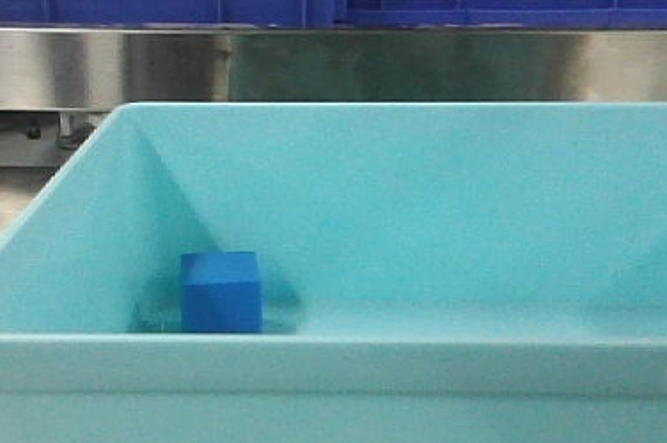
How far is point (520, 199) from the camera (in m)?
0.412
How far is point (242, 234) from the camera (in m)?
0.427
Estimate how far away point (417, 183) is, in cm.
41.2
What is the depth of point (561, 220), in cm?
41.6
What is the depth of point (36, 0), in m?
0.697
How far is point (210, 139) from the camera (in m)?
0.411
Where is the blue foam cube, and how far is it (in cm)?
(224, 291), 37.7 cm
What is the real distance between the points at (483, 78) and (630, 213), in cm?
23.5
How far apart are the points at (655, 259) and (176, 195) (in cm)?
23.4
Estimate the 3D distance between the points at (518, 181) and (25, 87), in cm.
38.5
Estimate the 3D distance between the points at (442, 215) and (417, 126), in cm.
4.4
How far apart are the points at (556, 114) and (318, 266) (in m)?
0.132
